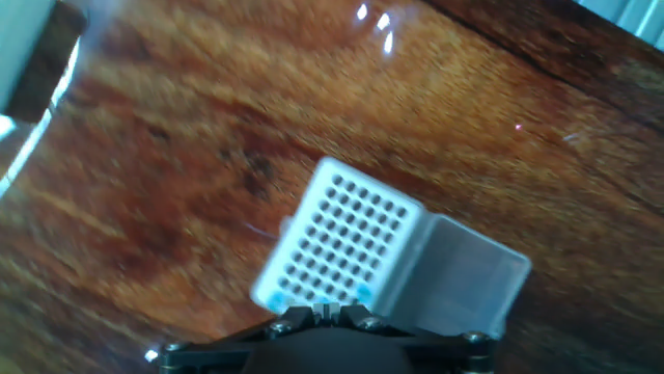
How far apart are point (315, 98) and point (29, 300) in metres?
0.290

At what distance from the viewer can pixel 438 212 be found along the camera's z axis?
39.8 centimetres

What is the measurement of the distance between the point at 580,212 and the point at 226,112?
1.023ft

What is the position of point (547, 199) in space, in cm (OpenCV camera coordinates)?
(18.1, 1.5, 40.1)

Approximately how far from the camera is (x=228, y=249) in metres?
0.393

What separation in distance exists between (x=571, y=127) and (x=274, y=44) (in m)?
0.262

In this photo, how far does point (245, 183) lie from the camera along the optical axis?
0.394 m

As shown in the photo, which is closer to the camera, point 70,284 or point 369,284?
point 369,284

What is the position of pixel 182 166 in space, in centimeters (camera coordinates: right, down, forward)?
(-12.8, -1.3, 39.2)

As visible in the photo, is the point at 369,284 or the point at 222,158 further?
the point at 222,158

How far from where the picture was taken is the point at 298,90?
0.396 m

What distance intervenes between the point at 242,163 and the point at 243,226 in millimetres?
53

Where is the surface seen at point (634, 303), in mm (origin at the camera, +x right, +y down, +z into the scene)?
(256, 103, 403)

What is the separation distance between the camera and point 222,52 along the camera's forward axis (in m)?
0.394

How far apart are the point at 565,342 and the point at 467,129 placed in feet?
0.655

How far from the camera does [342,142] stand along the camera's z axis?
0.396 meters

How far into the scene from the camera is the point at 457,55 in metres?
0.399

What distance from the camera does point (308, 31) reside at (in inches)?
15.59

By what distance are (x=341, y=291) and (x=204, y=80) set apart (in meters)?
0.207

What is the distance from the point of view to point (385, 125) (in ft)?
1.304

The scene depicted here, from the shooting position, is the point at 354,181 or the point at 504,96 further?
the point at 504,96
